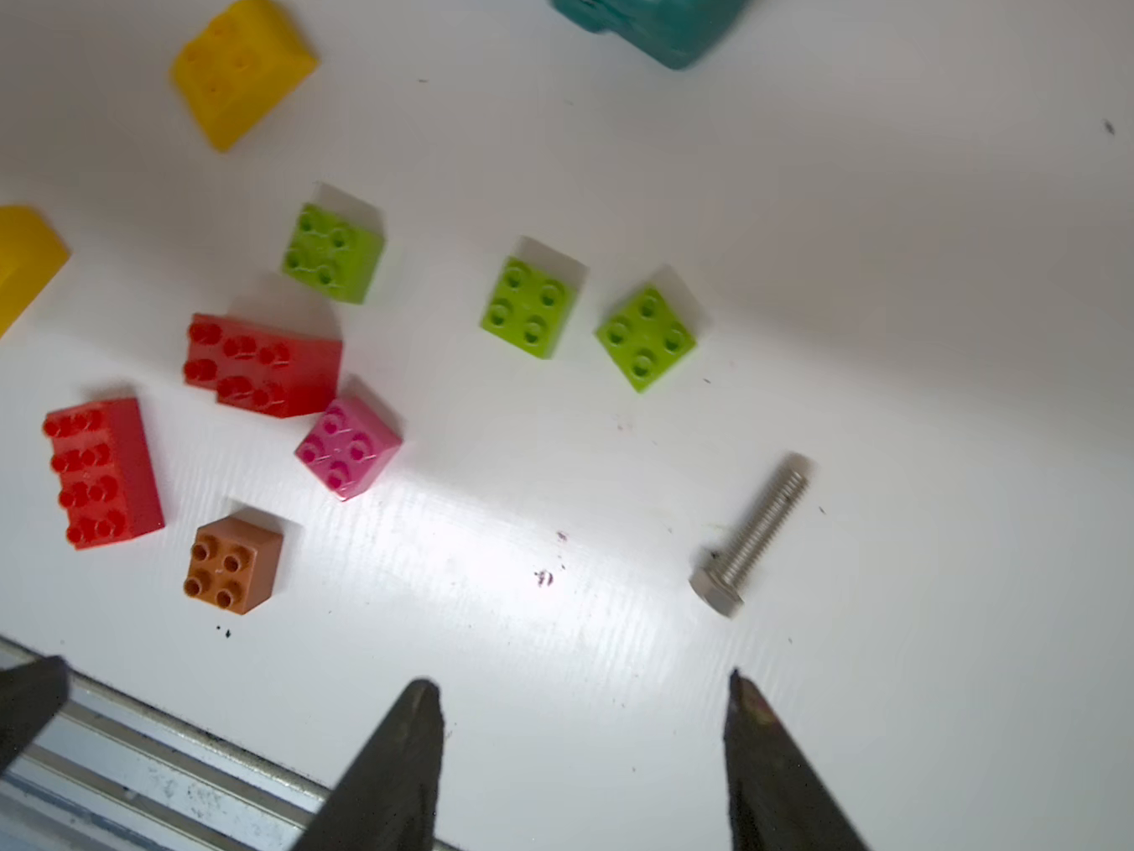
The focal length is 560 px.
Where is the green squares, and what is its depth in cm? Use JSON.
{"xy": [646, 336], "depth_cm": 23.6}
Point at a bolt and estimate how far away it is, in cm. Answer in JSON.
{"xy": [746, 535], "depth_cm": 25.3}
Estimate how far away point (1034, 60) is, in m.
0.23
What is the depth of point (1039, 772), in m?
0.25
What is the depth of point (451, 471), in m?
0.27
